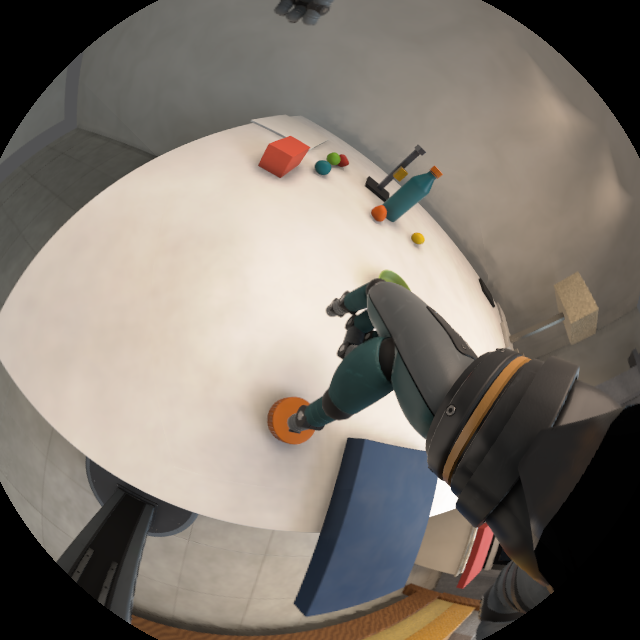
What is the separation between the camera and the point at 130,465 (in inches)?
4.46

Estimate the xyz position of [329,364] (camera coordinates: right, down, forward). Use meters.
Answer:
(0.012, 0.059, 0.280)

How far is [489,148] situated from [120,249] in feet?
4.82

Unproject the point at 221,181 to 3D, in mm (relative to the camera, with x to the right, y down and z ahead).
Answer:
(-173, -243, 297)

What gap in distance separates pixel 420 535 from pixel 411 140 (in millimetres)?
1440

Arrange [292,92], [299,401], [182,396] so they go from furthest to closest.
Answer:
[292,92], [299,401], [182,396]

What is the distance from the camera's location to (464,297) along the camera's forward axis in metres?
0.74

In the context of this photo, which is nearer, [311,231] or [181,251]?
[181,251]

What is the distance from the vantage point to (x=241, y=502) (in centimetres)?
15.6

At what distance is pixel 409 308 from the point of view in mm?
100

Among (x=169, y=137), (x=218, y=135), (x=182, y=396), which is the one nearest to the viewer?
(x=182, y=396)

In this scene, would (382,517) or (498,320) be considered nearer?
(382,517)

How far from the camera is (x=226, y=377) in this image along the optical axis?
0.20 m

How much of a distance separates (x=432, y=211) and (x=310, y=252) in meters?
1.15

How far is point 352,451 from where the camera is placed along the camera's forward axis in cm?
22.7

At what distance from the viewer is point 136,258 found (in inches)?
7.31

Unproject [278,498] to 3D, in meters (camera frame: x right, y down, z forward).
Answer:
(-0.045, 0.195, 0.177)

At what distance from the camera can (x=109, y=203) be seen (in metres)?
0.17

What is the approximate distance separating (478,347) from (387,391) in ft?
2.58

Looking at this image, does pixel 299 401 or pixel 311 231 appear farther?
pixel 311 231

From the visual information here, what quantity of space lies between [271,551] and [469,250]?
212.8 centimetres

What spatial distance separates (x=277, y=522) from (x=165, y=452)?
0.465 ft

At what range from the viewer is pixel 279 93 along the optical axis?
683mm
